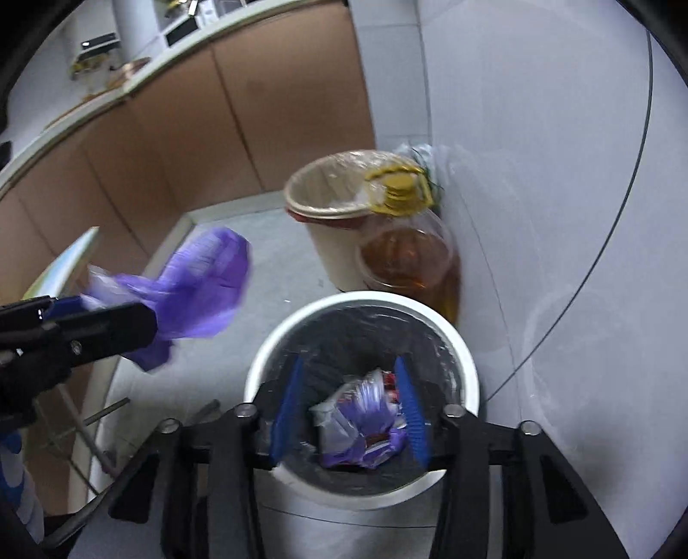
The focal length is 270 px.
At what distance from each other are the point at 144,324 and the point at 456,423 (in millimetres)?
115

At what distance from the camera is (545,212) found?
13.5cm

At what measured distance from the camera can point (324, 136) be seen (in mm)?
747

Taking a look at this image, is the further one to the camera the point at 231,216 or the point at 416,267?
the point at 231,216

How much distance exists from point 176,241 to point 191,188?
0.25 metres

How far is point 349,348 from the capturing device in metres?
0.37

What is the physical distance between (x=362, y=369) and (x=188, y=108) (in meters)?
1.00

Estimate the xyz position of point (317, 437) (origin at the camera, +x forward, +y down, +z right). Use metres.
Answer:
(0.314, 0.191, -0.042)

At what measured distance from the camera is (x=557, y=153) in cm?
10.4

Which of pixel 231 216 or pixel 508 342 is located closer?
pixel 508 342

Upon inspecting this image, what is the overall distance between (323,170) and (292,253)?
30.4 centimetres

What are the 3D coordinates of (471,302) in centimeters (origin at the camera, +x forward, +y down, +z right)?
(35.3, 1.2, 17.5)

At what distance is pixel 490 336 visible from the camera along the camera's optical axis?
0.27 meters

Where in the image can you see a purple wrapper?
(361, 425)

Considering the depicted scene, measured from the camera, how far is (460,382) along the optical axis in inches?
9.68

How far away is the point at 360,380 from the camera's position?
39.3 cm

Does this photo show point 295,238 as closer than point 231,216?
Yes

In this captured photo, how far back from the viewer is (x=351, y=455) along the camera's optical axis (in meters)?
0.30
